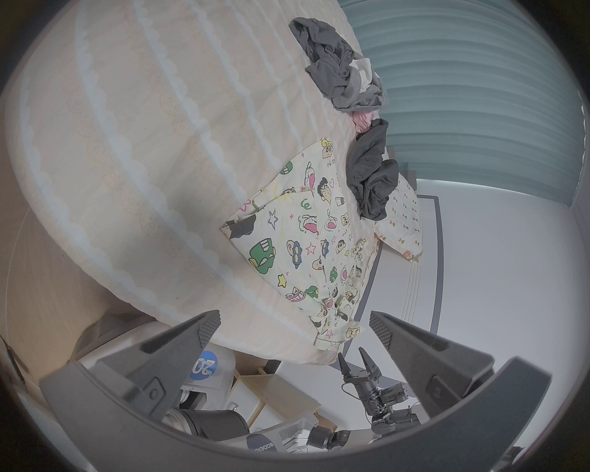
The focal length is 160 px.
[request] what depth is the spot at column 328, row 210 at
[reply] approx. 35.5 centimetres
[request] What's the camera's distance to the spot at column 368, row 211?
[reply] approx. 52.6 centimetres
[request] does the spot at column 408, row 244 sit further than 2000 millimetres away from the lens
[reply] nope
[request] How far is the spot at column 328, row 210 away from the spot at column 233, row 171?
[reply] approx. 23.6 centimetres
